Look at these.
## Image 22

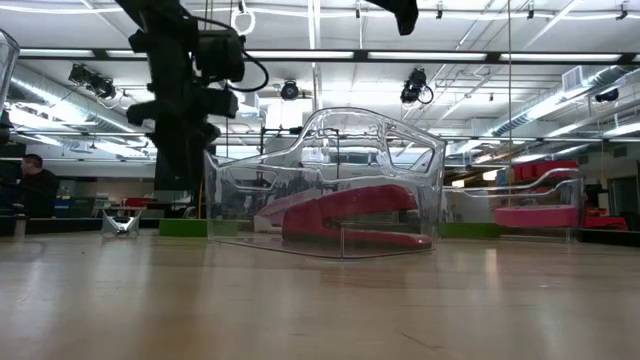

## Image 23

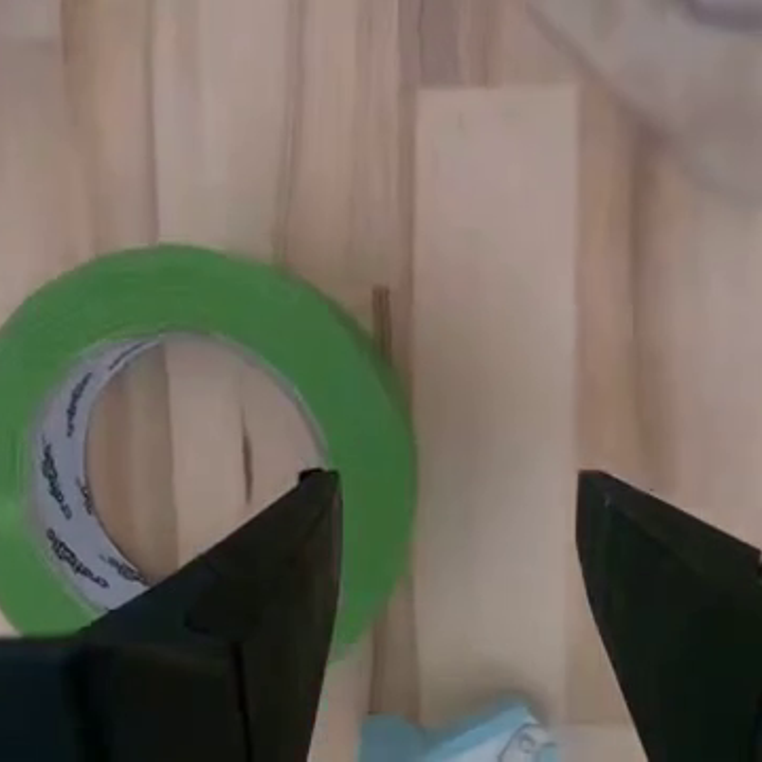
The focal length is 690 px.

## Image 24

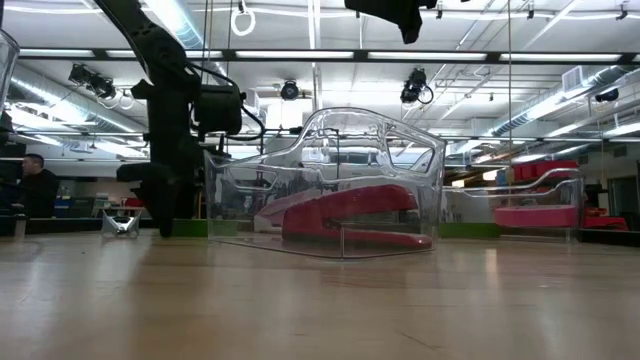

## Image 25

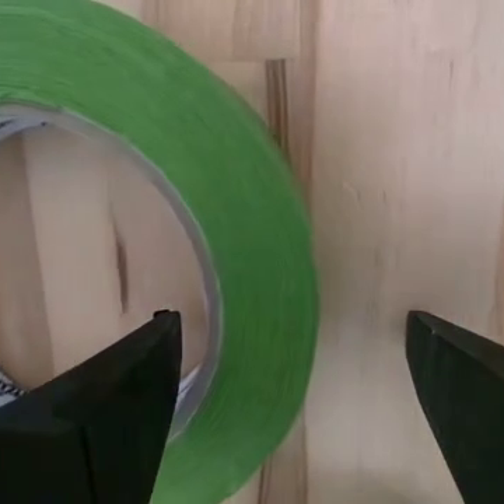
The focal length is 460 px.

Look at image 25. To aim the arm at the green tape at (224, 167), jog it 0.6 inches to the left and 1.7 inches up.
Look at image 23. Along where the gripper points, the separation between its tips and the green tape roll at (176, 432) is 3.2 inches.
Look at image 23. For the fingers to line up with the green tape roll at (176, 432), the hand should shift 2.9 inches to the left.
